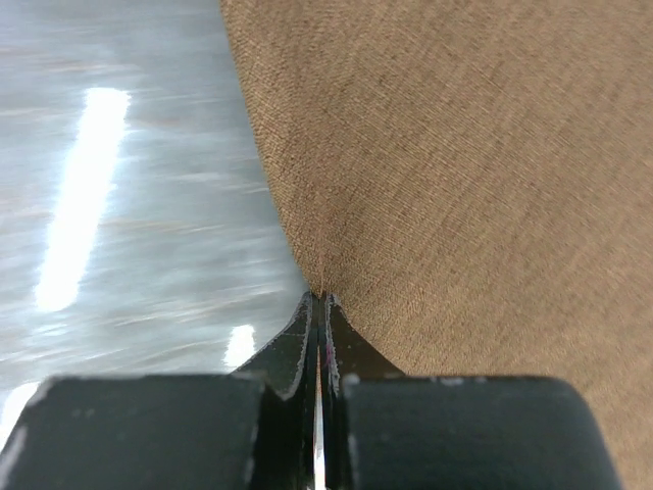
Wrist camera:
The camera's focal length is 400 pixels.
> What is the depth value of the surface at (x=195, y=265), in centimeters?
About 14.0 centimeters
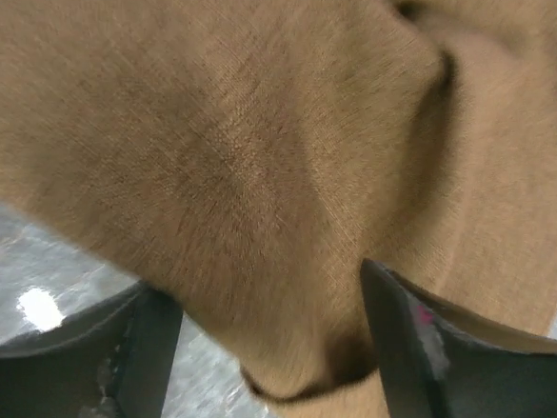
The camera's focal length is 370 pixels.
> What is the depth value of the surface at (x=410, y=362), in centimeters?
About 9.5 centimeters
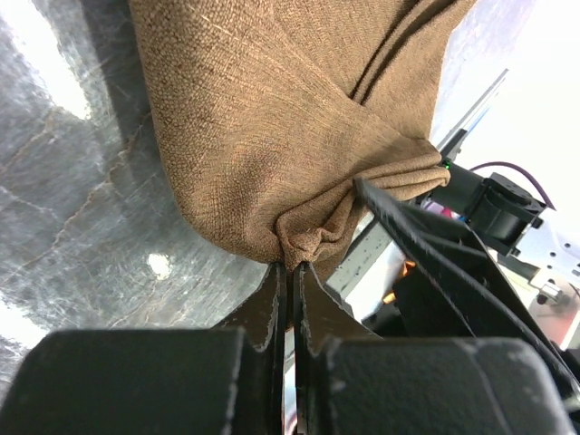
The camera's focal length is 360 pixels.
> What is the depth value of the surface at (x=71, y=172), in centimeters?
About 9.3 centimeters
